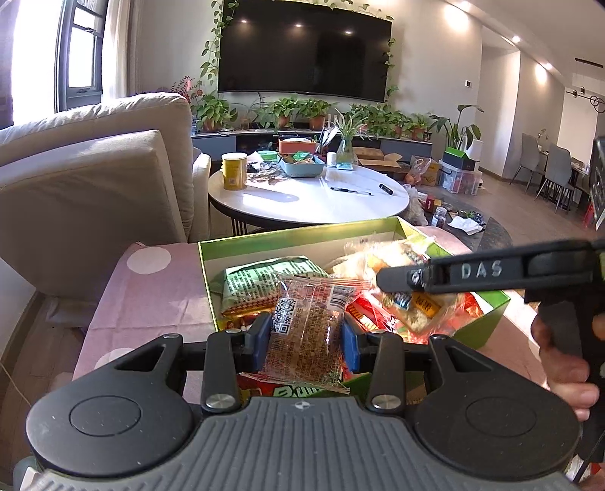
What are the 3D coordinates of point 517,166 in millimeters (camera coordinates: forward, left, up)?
(3378, -3418, 1372)

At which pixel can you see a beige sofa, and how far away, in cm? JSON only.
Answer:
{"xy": [94, 181], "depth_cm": 36.5}

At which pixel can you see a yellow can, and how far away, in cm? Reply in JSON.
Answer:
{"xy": [233, 171], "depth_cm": 89.9}

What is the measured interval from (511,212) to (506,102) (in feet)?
6.528

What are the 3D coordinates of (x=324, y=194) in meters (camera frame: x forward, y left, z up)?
(0.923, -0.073, 0.192)

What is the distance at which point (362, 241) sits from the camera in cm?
37.5

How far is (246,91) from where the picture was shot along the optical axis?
7.012 feet

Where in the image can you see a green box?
[491, 302]

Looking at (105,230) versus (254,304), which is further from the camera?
(105,230)

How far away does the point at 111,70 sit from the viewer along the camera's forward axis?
138.4cm

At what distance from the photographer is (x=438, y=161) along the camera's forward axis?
2.725 m

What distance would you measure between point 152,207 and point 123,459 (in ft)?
1.651

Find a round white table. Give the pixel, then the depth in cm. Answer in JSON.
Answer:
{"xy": [310, 199], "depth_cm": 88.2}

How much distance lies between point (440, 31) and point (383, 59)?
938 mm

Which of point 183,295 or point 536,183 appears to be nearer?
point 183,295

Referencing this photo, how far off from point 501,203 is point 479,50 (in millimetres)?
2010

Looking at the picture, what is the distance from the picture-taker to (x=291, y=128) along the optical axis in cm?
226.7

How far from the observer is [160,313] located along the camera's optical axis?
0.947 feet

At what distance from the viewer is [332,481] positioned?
0.123ft

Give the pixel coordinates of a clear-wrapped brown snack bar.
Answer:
(306,332)

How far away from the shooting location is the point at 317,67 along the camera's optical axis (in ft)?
7.009

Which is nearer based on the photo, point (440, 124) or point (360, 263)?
point (360, 263)

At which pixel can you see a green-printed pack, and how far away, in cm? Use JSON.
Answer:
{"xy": [264, 279], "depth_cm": 26.7}
